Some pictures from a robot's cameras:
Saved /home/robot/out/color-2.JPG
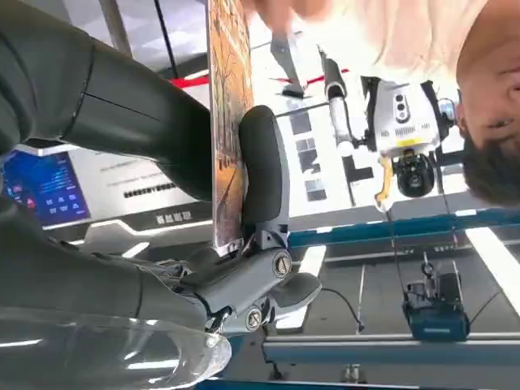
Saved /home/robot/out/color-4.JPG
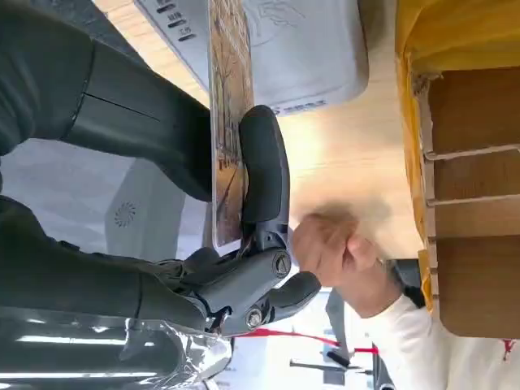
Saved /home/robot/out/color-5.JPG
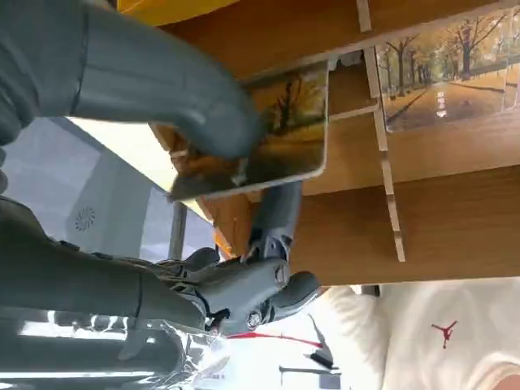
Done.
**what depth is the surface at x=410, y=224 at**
0.21 m

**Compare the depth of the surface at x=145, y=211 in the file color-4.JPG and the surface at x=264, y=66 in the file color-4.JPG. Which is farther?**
the surface at x=145, y=211 in the file color-4.JPG

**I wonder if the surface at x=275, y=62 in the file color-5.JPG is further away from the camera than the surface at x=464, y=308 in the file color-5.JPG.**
no

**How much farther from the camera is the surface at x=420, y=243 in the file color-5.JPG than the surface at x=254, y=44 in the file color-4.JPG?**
0.04 m

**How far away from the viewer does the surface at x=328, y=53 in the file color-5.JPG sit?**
0.13 m

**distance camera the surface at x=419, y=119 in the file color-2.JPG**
1.62 m

